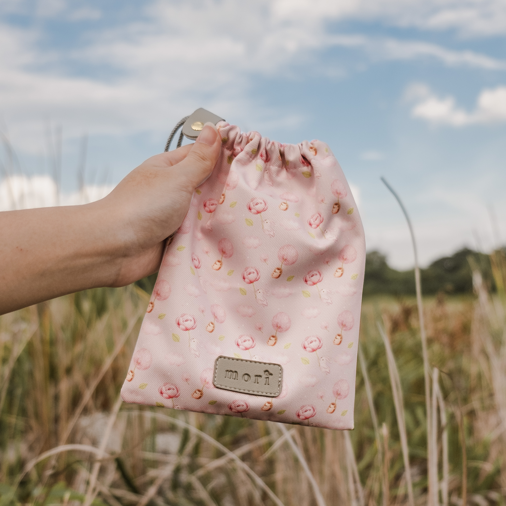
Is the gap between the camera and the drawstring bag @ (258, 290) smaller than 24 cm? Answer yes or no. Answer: No.
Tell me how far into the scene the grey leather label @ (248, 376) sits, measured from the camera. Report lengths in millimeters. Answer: 489 mm.
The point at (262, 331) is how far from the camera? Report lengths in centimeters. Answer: 50.9 cm.
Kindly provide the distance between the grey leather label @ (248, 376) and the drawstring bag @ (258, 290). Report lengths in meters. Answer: 0.064 m.
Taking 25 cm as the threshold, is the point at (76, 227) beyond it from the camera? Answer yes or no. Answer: Yes.
